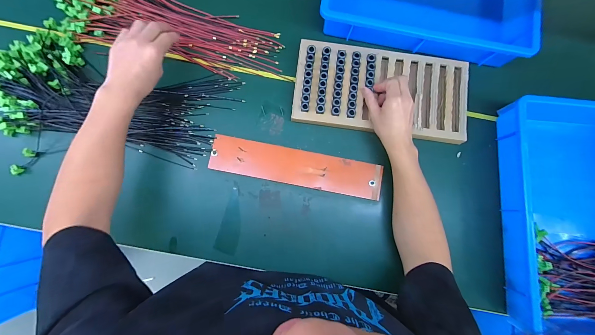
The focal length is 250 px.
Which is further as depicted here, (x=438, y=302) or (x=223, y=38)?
(x=223, y=38)

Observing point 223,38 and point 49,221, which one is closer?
point 49,221

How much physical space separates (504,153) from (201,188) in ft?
2.025

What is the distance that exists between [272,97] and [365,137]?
214 millimetres

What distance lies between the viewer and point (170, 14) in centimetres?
54.2

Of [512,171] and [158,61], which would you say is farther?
[512,171]

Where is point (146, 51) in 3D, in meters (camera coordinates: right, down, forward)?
(-0.251, -0.194, 0.416)

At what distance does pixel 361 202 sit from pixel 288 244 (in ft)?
0.548

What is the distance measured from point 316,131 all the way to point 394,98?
0.533 ft

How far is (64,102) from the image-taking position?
1.617 ft

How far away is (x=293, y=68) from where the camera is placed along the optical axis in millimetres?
536

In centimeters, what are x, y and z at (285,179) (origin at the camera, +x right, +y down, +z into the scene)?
(-2.5, 2.5, 50.6)

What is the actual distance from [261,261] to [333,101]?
34.8 centimetres

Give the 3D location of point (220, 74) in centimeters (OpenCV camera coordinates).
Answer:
(-16.3, -19.7, 53.1)

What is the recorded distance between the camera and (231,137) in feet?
1.683

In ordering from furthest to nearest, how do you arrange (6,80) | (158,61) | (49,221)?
(6,80) → (158,61) → (49,221)

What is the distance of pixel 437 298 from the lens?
14.56 inches

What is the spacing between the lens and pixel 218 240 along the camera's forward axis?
0.486m

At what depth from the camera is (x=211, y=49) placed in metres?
0.534

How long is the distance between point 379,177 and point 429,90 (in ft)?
0.715

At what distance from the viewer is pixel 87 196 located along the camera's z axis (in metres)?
0.357

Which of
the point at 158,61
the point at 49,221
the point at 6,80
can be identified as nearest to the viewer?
the point at 49,221

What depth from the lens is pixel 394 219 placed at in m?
0.482
